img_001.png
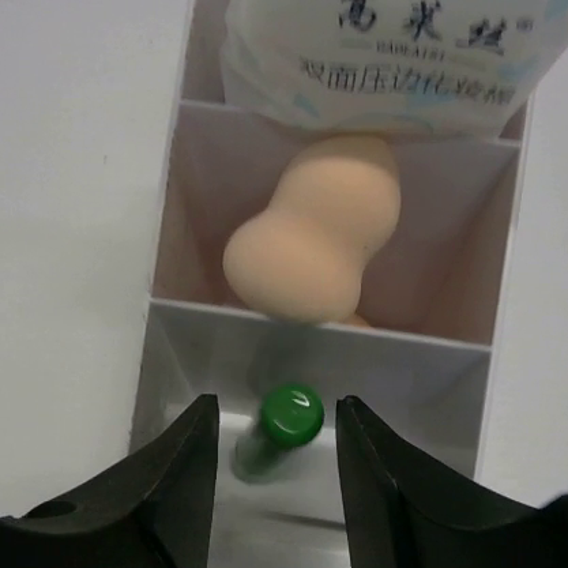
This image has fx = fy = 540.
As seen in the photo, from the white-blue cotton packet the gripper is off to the left.
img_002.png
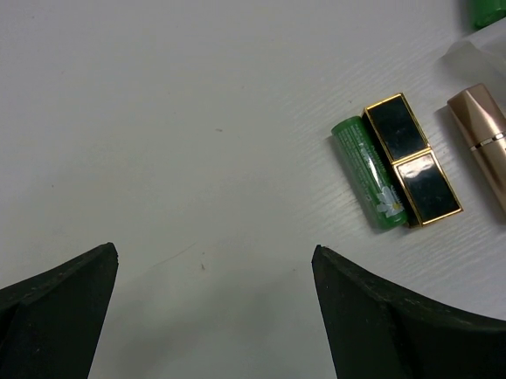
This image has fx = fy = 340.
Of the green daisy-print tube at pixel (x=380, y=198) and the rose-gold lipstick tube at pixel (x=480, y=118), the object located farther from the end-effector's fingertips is the rose-gold lipstick tube.
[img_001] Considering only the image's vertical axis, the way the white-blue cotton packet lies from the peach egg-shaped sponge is up.
